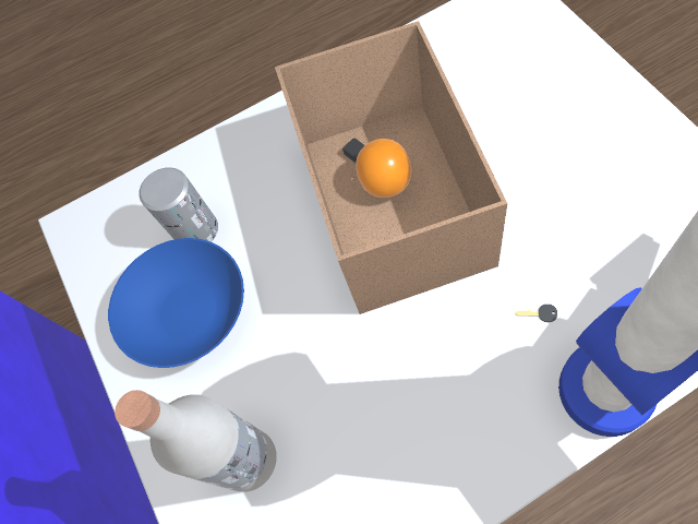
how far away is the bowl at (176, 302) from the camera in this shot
0.888 meters
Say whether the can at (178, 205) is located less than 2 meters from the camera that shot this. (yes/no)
yes
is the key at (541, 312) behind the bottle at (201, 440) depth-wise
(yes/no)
yes
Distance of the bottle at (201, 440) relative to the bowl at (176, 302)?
0.337 meters
